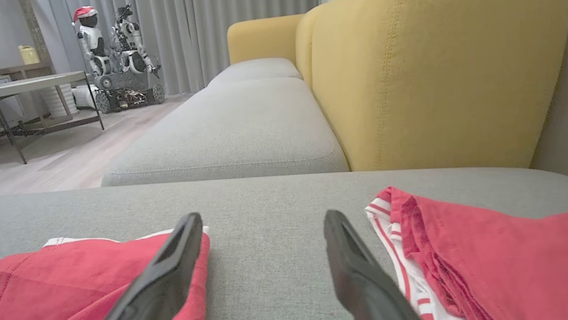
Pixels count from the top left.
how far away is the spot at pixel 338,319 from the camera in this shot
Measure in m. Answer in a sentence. The spot at pixel 338,319 appears at a camera distance of 0.209 meters.
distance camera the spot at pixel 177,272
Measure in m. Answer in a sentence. The range from the camera to the spot at pixel 177,272 is 0.077 meters.
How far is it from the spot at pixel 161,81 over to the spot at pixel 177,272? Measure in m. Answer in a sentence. In the real scene, the spot at pixel 161,81 and the spot at pixel 177,272 are separated by 3.661 meters, point to point.
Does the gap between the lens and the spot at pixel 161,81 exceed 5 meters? no
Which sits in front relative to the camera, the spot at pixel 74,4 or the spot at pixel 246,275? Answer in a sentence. Between the spot at pixel 246,275 and the spot at pixel 74,4, the nearer to the camera turns out to be the spot at pixel 246,275.
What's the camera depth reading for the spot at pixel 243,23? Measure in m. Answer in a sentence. The camera is separated from the spot at pixel 243,23 by 2.833 meters.
